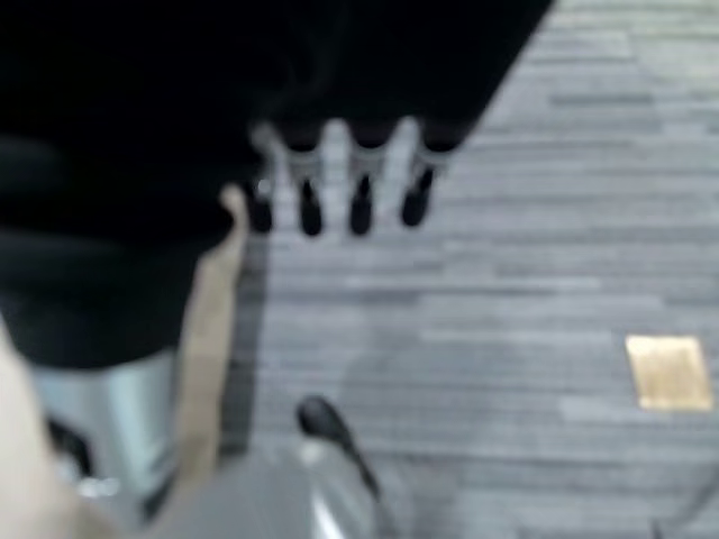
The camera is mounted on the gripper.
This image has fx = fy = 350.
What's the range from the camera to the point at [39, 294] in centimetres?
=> 9.8 centimeters
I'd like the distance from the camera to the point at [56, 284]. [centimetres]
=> 9.6 centimeters
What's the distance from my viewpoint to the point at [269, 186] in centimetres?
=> 13.8 centimeters
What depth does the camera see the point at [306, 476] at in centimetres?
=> 20.5 centimeters
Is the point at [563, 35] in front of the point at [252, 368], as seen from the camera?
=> no
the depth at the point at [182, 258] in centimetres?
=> 8.1 centimeters
